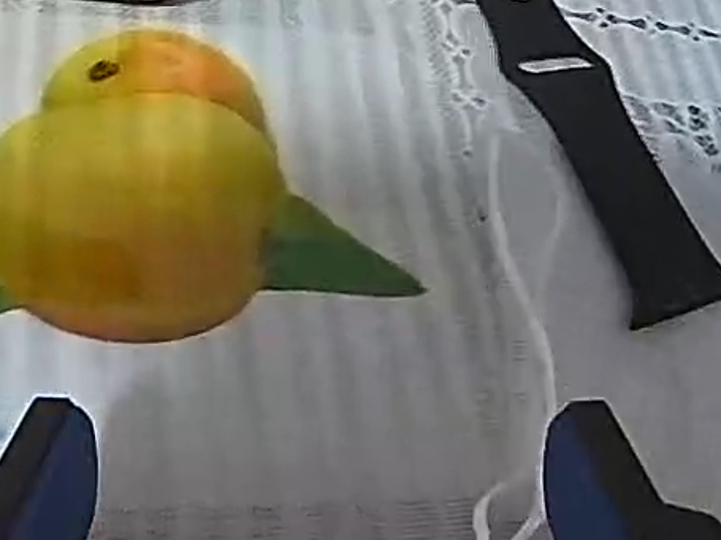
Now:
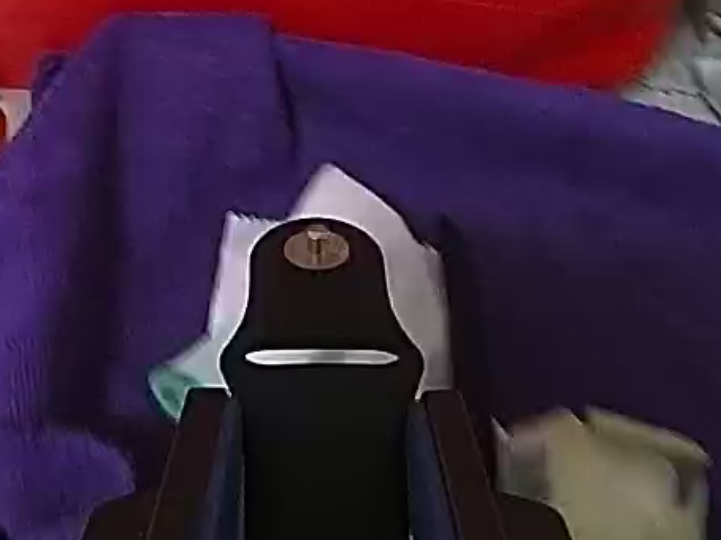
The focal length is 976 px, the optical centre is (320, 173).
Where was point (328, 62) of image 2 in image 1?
out of view
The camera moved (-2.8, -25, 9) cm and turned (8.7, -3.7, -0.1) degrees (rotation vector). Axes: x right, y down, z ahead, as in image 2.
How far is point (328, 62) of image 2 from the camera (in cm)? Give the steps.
In image 1: out of view, so can't triangulate
Depth ≈ 27.5 cm
